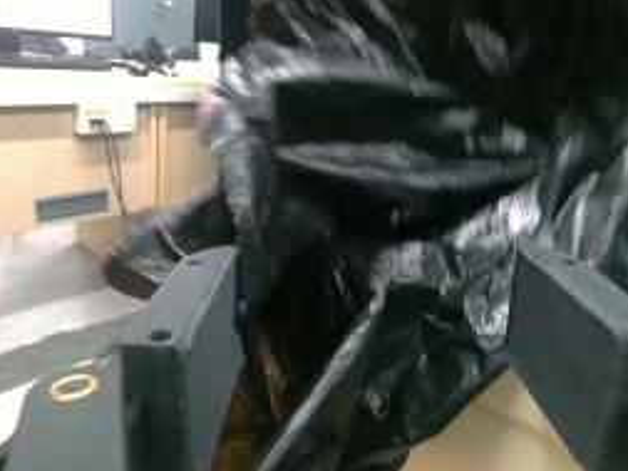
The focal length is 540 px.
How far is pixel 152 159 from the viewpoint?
171.9cm

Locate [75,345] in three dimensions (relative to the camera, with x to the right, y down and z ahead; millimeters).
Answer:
(-699, 325, 1575)

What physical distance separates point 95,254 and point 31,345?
620mm

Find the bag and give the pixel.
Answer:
(415,169)

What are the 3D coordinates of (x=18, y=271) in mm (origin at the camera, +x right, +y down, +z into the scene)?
(-1060, 130, 1935)

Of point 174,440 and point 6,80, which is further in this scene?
point 6,80

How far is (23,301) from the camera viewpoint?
69.29 inches

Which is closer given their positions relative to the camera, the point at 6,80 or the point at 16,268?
the point at 6,80

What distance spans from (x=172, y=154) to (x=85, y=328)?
612mm

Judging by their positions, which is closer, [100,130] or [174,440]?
[174,440]

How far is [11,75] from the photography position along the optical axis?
1.45 meters

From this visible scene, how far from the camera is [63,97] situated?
145.7 centimetres

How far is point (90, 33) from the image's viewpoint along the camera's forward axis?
179.5 centimetres

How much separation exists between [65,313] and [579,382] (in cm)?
186.8

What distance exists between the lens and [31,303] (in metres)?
1.75

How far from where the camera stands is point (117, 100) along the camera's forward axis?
1.56 m

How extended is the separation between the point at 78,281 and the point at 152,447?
203.6cm

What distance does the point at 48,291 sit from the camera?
6.013 feet
